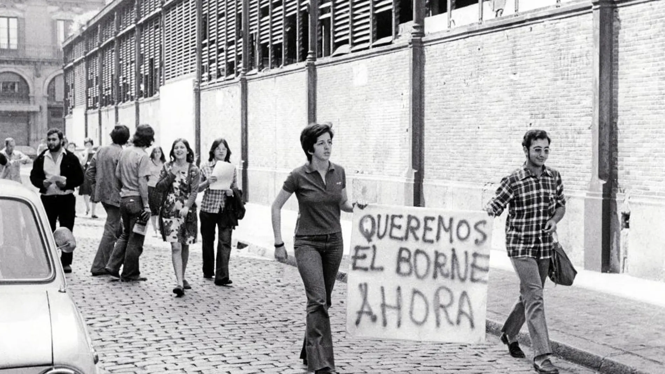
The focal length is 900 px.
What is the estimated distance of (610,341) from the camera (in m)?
7.15

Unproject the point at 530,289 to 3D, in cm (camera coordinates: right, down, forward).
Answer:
(145, 75, 657)

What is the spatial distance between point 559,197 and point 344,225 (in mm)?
11162

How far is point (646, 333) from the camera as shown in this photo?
750 centimetres

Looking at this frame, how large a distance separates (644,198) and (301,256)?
6163 mm

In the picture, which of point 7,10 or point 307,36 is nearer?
point 307,36

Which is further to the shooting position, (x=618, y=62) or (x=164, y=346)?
(x=618, y=62)

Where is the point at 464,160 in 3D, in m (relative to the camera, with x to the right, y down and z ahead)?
(2.20, -0.44, 15.01)

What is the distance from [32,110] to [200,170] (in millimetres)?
66252

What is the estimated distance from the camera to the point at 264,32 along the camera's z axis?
24641mm

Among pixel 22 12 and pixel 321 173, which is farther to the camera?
pixel 22 12

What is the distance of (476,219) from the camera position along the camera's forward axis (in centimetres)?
686

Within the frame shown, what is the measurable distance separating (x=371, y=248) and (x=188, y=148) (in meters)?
3.90

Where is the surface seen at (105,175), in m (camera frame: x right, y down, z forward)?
(-2.92, -0.15, 11.53)

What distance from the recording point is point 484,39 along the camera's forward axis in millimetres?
14297

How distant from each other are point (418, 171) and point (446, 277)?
375 inches

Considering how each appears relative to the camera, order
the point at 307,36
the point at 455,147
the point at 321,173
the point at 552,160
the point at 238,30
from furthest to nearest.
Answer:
the point at 238,30 > the point at 307,36 > the point at 455,147 > the point at 552,160 > the point at 321,173

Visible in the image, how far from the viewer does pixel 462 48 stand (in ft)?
49.2

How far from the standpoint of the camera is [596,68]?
11547 mm

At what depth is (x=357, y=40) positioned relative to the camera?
19062 mm

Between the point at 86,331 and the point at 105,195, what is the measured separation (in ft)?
24.6

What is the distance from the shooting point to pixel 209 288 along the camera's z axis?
10.6 m

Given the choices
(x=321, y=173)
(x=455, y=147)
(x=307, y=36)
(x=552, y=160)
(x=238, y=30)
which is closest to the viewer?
(x=321, y=173)
